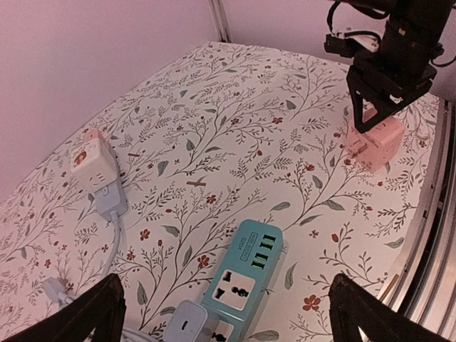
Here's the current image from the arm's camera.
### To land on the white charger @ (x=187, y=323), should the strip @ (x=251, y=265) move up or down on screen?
down

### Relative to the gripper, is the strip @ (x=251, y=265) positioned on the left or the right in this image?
right

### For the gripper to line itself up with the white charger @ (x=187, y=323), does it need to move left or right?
left

